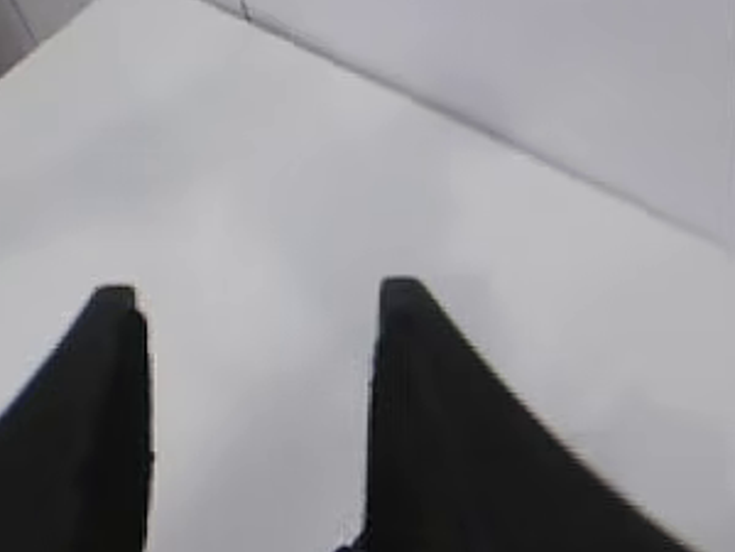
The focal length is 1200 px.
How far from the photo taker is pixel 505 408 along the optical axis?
95 mm

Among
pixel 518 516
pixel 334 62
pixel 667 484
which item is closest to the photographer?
pixel 518 516

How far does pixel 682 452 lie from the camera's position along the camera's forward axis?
1.516 feet

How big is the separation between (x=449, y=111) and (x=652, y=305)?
0.154 metres

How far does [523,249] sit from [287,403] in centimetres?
12.2

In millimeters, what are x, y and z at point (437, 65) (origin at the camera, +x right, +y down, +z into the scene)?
(34, -100, 570)

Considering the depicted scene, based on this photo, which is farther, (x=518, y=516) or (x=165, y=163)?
(x=165, y=163)

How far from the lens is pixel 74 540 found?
0.272 feet

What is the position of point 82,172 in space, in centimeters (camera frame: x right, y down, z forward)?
(-15.4, -5.4, 63.8)

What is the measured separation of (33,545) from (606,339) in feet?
1.400

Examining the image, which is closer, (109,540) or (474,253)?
(109,540)

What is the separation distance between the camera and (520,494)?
0.275ft

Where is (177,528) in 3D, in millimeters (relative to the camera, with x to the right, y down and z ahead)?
(-83, 108, 535)

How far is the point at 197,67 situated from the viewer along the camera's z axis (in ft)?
2.067

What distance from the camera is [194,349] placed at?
1.854 feet

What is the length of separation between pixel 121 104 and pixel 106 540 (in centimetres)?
57.0

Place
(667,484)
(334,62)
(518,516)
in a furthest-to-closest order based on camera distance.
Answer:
(334,62), (667,484), (518,516)

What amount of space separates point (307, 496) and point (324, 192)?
0.457 ft

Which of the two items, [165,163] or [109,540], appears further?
[165,163]

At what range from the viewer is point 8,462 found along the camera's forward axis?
0.085m

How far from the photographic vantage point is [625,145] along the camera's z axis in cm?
51.1

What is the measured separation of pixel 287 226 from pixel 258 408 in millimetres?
86

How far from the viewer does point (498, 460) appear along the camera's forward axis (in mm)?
88
